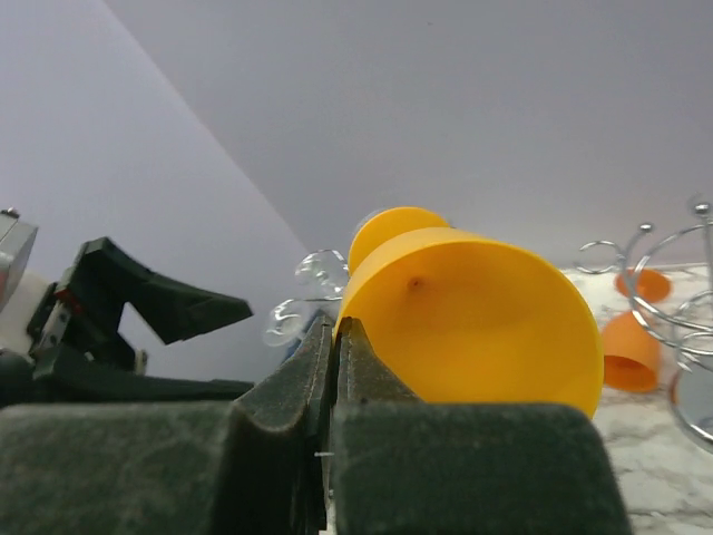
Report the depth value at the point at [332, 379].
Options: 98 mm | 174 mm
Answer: 98 mm
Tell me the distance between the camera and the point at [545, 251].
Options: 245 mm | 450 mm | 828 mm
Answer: 828 mm
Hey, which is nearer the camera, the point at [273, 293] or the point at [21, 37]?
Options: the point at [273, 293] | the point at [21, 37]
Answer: the point at [21, 37]
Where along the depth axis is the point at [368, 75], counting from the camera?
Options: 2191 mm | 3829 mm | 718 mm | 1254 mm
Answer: 718 mm
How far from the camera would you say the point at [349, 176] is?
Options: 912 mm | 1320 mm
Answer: 912 mm
